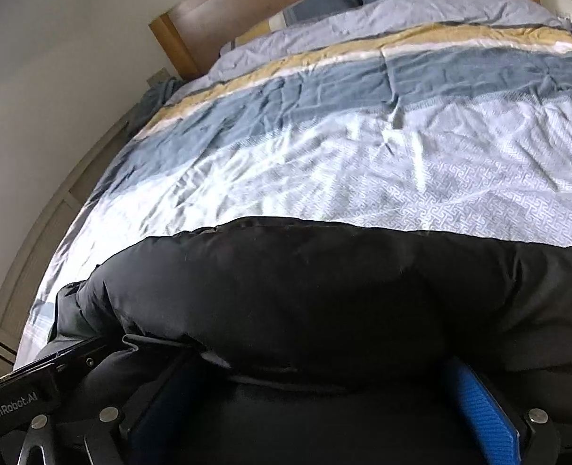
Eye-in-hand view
point 291,302/point 129,242 farther from lens	Point 129,242
greater camera distance (point 423,62, point 312,50)	Point 312,50
point 487,327 depth (from camera)	0.09 meters
